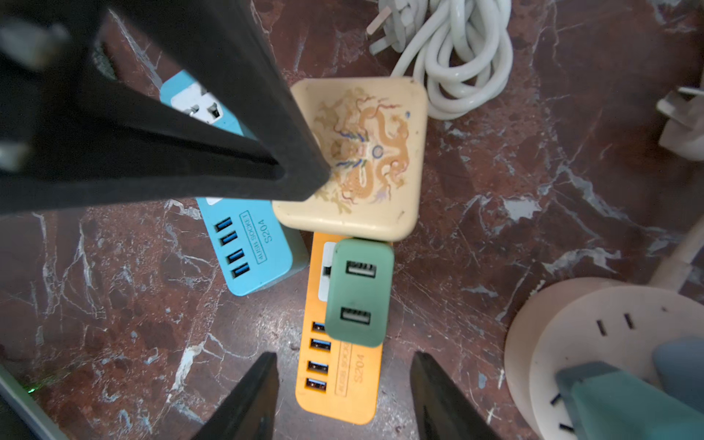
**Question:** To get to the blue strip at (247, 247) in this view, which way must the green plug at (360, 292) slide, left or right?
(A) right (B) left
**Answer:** B

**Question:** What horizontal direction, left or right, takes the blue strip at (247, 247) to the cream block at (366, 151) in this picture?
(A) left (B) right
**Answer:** B

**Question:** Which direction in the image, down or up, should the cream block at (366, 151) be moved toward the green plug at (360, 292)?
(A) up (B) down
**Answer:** B

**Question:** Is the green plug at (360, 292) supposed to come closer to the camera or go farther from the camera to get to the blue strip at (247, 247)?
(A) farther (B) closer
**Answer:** A

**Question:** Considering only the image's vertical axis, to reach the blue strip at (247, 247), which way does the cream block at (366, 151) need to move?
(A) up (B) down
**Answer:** B

